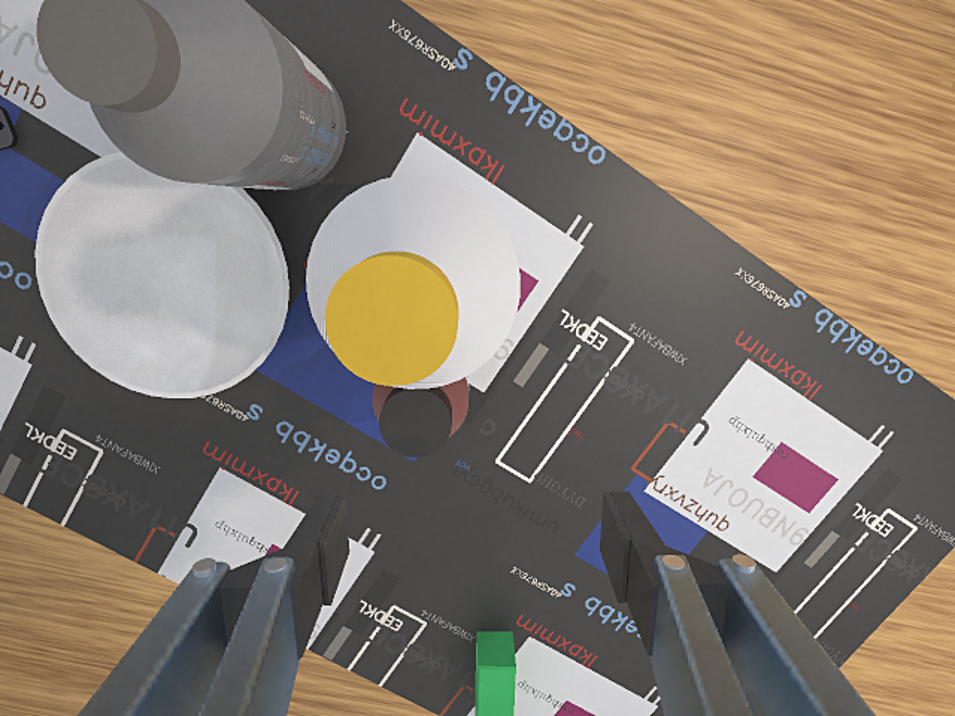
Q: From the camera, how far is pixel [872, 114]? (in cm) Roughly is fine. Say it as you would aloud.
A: Thirty centimetres
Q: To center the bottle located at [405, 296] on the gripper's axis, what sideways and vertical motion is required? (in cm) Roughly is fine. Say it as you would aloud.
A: Two centimetres left and seven centimetres up
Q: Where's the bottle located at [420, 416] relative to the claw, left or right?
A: Left
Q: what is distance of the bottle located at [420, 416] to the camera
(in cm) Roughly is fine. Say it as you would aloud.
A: Twenty-four centimetres
